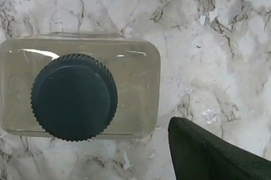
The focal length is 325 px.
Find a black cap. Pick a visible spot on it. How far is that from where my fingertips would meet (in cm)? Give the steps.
Where the fingertips would meet: at (74, 125), depth ≈ 14.9 cm
Black cap: at (74, 97), depth ≈ 12.5 cm
Forward = object depth - fingertip depth = 12.5 - 14.9 = -2.4 cm
Right of the fingertips ≈ 0.1 cm
Down from the fingertips ≈ -1.4 cm
Straight-line distance = √(forward² + right² + down²) = √((-2.4)² + 0.1² + (-1.4)²) = 2.8 cm
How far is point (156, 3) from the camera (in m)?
0.293
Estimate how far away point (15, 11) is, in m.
0.300
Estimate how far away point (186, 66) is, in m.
0.303
